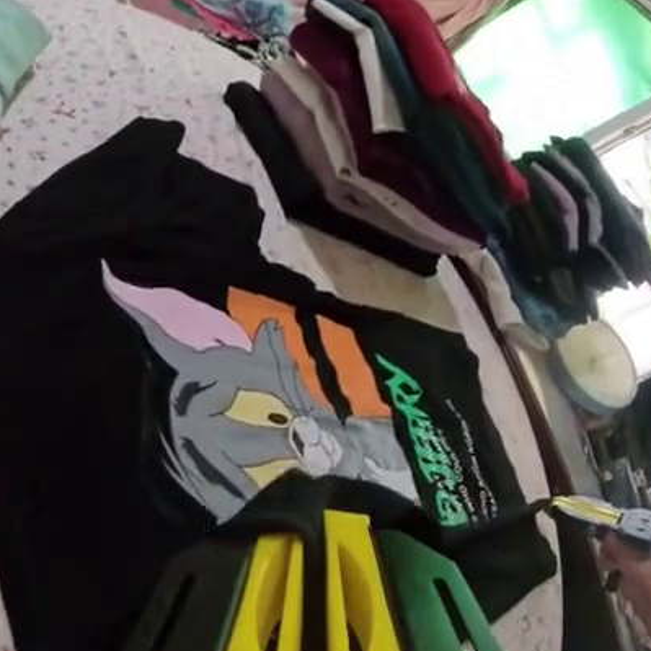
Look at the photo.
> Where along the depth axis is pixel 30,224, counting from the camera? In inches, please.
12.3 in.
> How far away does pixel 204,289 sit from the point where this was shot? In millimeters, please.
404 mm.
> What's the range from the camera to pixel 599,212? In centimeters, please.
95.1 cm.
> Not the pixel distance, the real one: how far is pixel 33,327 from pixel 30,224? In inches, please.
3.9 in.
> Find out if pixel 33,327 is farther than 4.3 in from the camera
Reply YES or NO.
YES.
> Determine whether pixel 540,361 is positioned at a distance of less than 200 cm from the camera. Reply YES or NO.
YES.
